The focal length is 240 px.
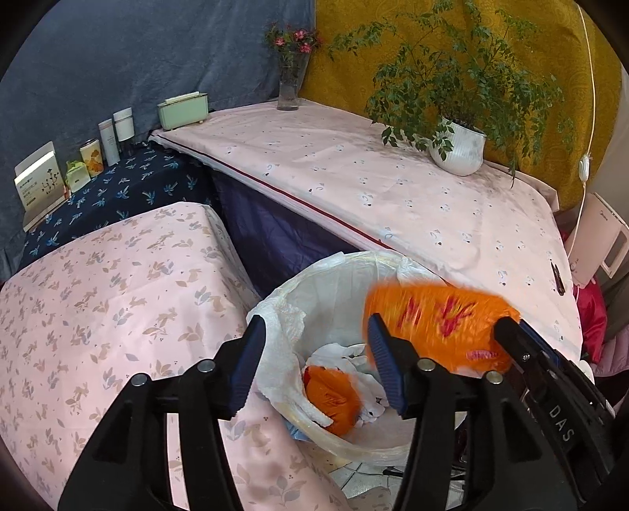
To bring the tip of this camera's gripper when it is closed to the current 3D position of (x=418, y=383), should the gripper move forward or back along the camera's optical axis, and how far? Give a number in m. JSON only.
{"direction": "back", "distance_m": 0.059}

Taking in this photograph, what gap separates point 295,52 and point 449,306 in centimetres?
107.4

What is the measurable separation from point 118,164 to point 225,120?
0.465 meters

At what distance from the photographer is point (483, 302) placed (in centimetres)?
14.3

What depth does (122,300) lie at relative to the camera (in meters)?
0.248

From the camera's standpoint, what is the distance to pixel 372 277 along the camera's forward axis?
0.334 m

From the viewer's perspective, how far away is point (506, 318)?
0.406ft

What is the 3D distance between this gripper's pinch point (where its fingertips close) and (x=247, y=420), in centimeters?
13.7

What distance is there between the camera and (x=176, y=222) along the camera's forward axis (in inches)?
14.66

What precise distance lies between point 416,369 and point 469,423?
0.032m

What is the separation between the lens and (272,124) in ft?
2.365

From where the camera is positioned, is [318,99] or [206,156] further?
[318,99]

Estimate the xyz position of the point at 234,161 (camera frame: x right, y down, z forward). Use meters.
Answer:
(-0.173, -0.200, 0.470)

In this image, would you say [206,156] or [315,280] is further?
[206,156]

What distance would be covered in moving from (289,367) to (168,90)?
1074 millimetres

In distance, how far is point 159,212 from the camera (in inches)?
15.46

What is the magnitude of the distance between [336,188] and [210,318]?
280 millimetres

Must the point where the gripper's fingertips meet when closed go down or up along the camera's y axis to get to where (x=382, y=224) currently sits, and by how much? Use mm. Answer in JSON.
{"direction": "up", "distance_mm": 79}

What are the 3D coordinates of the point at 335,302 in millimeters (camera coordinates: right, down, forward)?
(31, 72, 364)

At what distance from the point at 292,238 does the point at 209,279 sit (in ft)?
1.448

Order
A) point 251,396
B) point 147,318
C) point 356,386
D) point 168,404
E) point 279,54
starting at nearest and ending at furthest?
point 168,404, point 251,396, point 147,318, point 356,386, point 279,54

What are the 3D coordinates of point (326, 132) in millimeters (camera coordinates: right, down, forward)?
(34, -376, 672)

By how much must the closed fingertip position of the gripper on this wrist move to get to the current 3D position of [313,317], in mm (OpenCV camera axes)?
(-3, 59, 228)

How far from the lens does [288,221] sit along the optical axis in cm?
68.1

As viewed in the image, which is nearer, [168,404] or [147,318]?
[168,404]

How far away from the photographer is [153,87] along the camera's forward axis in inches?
24.45

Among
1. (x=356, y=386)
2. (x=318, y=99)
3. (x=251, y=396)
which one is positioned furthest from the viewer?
(x=318, y=99)
